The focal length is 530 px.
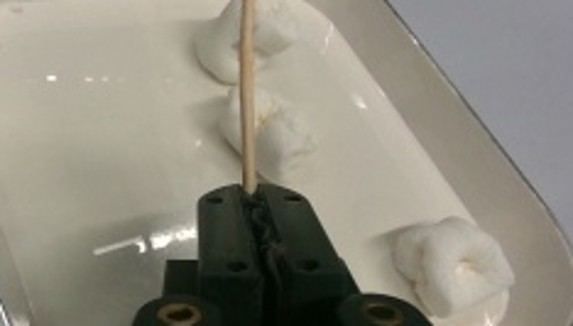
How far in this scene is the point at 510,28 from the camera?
10.79 inches

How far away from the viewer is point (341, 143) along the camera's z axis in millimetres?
171

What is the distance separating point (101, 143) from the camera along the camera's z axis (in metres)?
0.13

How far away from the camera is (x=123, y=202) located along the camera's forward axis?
125 mm

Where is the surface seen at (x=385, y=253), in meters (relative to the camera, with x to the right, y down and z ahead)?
(0.027, 0.026, 0.154)

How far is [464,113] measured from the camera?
0.588ft

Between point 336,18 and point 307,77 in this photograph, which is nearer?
point 307,77

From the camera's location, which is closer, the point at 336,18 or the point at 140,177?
the point at 140,177

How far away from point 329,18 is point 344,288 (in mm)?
150

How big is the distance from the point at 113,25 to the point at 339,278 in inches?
4.65

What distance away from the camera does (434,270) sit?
14.1 centimetres

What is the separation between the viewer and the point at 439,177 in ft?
0.60

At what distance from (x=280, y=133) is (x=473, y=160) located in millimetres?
71

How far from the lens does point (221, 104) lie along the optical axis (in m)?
0.16

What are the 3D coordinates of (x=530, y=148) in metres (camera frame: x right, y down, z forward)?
(0.092, -0.005, 0.222)

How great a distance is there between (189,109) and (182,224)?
0.125 feet

